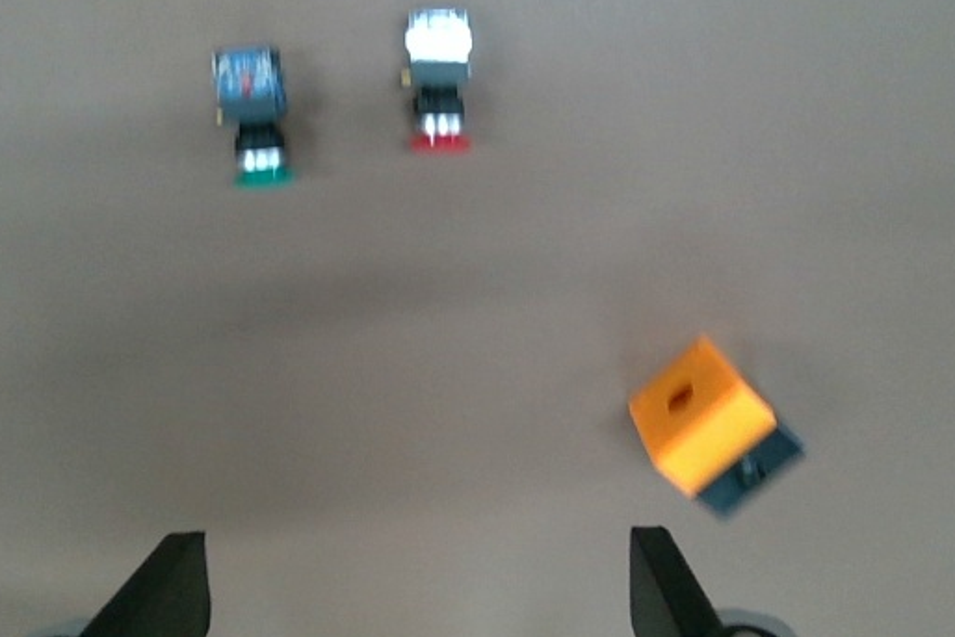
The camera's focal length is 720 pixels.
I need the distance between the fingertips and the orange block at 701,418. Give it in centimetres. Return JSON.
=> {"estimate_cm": 30.8}
